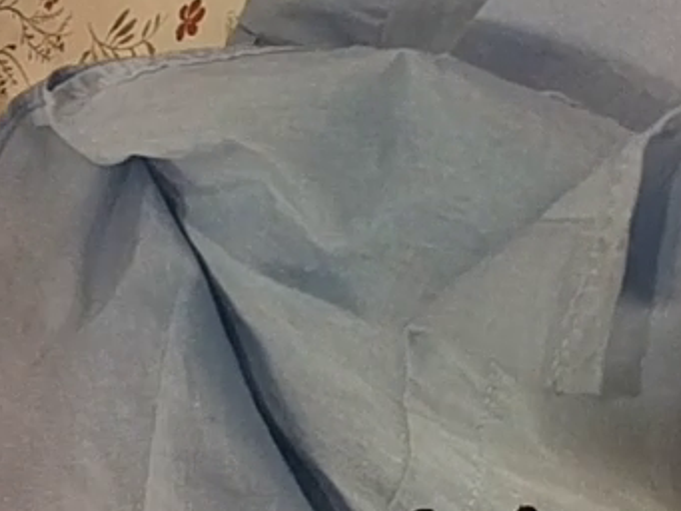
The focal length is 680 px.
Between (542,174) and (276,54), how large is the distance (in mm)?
68

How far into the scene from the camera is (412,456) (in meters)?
0.155

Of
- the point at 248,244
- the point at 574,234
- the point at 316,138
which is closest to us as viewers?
the point at 574,234

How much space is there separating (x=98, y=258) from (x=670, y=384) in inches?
5.86

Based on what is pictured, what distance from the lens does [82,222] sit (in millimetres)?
184

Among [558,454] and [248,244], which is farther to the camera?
[248,244]

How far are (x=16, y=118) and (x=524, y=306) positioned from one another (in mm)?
143

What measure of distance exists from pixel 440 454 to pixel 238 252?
73mm

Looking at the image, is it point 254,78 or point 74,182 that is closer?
point 254,78

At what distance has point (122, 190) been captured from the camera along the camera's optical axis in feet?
0.628

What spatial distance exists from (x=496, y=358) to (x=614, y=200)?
0.040 m

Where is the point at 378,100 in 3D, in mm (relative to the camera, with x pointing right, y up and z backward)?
(8, 32, -138)

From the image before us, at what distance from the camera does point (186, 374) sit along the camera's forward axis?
0.176 metres

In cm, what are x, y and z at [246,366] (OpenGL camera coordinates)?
(-2.6, -3.0, -18.2)

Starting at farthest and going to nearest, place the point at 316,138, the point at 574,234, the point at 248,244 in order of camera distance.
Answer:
the point at 248,244, the point at 316,138, the point at 574,234

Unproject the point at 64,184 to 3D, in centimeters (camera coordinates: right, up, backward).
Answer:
(-7.8, 1.8, -18.1)

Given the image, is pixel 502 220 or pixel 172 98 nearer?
pixel 502 220

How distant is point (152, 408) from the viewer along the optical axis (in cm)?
17.3

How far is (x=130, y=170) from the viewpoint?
19.3 centimetres

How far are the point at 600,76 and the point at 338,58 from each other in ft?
0.185

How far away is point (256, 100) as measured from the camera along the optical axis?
15.0cm

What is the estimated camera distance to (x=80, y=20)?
301 millimetres

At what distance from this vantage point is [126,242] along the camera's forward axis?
19.0cm
